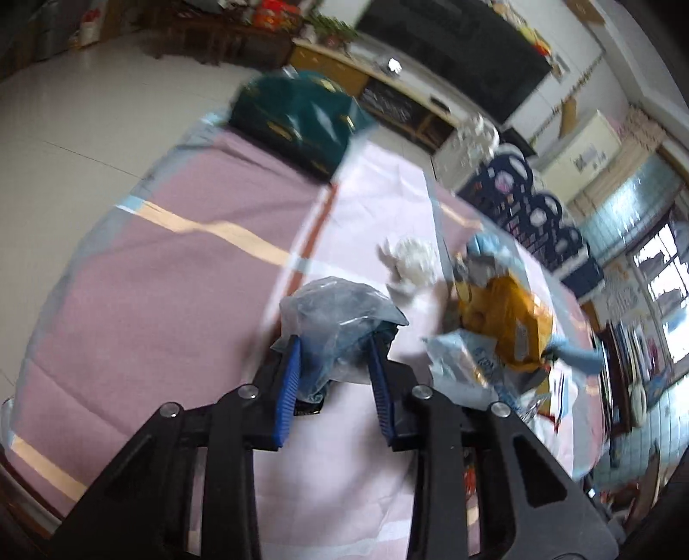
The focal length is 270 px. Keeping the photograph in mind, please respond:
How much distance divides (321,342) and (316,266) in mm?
101

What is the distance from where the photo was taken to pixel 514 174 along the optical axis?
1162mm

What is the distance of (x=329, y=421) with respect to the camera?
147 millimetres

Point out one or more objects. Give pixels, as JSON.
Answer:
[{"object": "crumpled clear bag", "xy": [339, 314]}]

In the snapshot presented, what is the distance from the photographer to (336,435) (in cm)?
14.3

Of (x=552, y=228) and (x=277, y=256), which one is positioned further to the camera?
(x=552, y=228)

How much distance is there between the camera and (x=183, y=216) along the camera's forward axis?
17.5 centimetres

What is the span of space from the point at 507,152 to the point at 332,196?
4.566ft

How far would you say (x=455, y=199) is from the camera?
0.430m

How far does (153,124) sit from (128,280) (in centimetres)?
129.4

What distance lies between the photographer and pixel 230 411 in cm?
6.7

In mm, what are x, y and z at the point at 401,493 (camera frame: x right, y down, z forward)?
(47, 149, 132)

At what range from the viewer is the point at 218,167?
219mm

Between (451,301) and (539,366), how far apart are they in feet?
0.386

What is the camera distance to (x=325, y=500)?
115 mm

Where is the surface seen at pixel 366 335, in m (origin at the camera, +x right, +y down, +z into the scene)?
(0.015, 0.027, 0.120)

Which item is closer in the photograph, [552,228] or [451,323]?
[451,323]

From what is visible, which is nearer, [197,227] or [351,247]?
[197,227]
